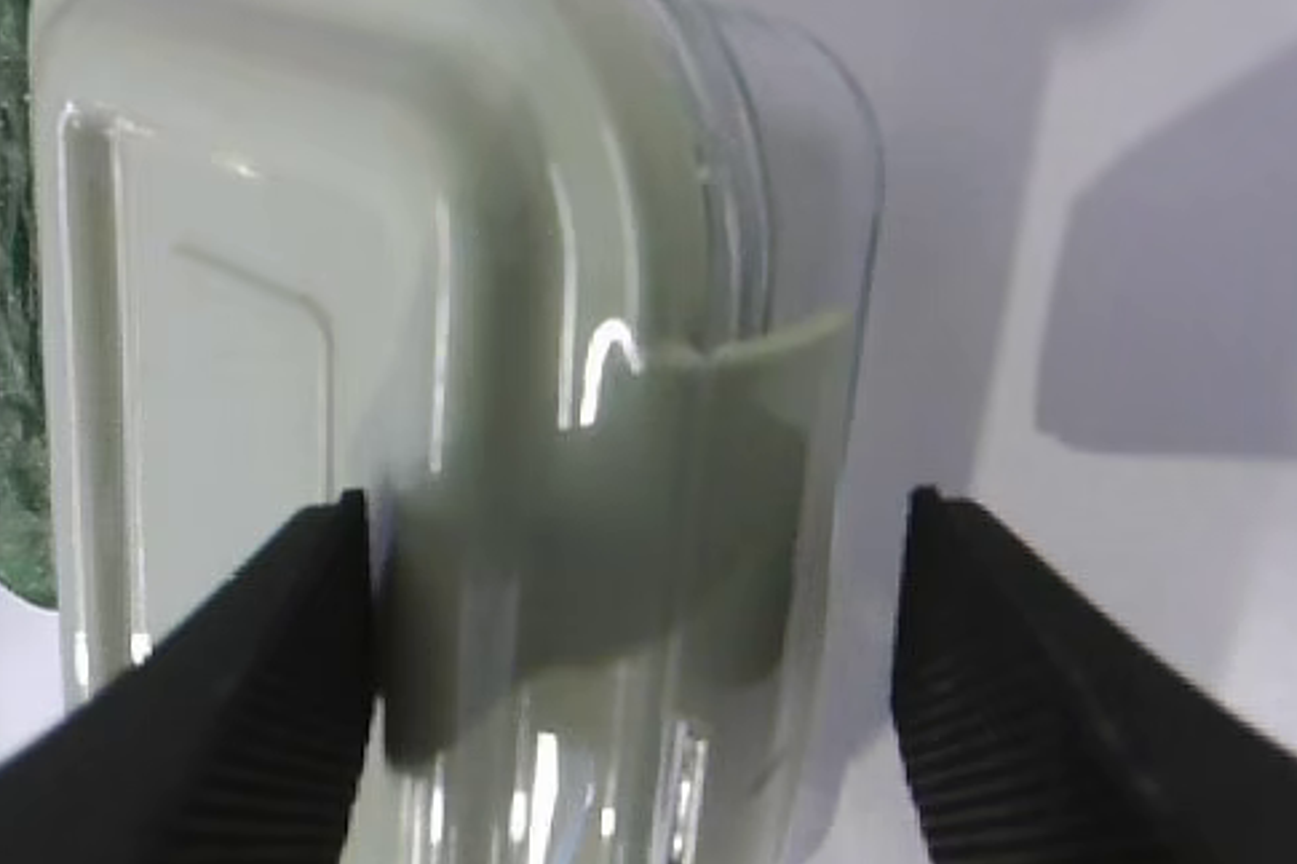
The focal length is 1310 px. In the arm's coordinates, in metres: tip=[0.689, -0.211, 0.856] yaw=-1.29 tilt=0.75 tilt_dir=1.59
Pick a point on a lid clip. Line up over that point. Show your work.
Lid clip: pixel (667, 397)
Where the gripper would land: (632, 581)
Error right in the image ≈ 0.012 m
Error up in the image ≈ 0.023 m
Image right, in the arm's axes = (cos(yaw), sin(yaw)) = (cos(-1.29), sin(-1.29)) = (0.277, -0.961)
Image up, in the arm's axes = (-sin(yaw), cos(yaw)) = (0.961, 0.277)
Move = error right × image right + error up × image up = 0.012 × (0.277, -0.961) + 0.023 × (0.961, 0.277) = (0.025, -0.005) m
Goal = tip + move = (0.689, -0.211) + (0.025, -0.005) = (0.714, -0.216) m
Length of the move = √(0.025² + (-0.005)²) = 0.025 m
Lined up before moving (within 0.02 m)? 0.025 ≥ 0.02, so no
